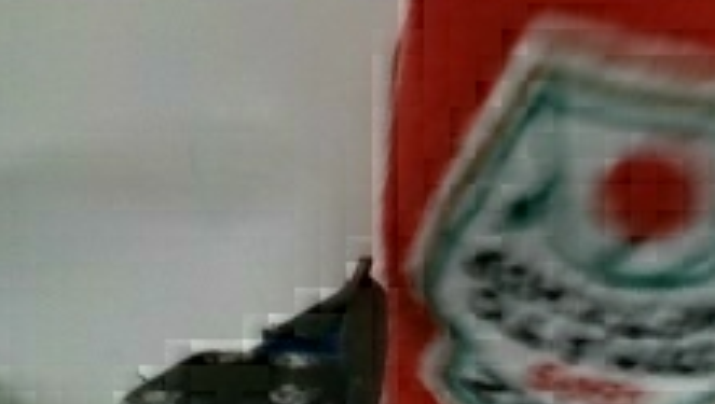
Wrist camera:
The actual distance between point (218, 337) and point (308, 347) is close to 0.07 m.
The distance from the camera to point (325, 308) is 0.14 m.
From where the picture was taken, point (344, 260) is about 0.20 m away.
